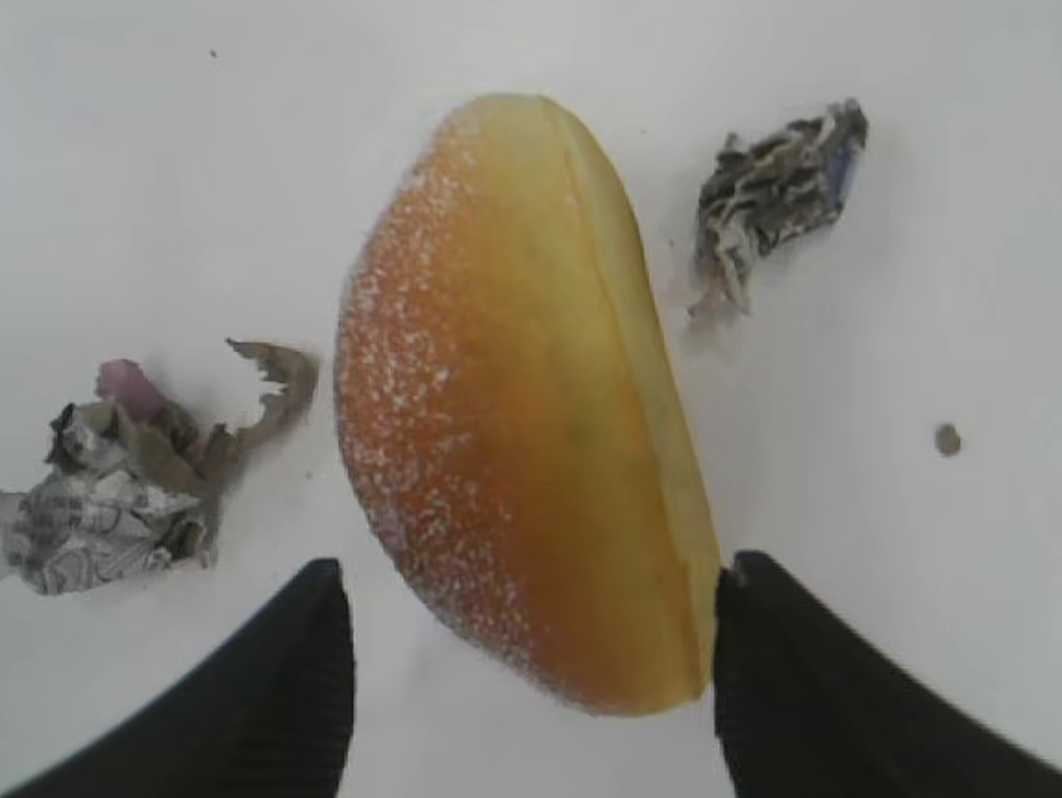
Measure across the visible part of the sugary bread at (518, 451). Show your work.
True size ≈ 10.8 cm
Edges: (436, 131), (584, 707)
Size in the image = sqrt((584 - 436)^2 + (707 - 131)^2) = 595 px
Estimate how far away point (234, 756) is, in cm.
7.6
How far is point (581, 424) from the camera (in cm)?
14.8
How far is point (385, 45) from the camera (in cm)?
20.5
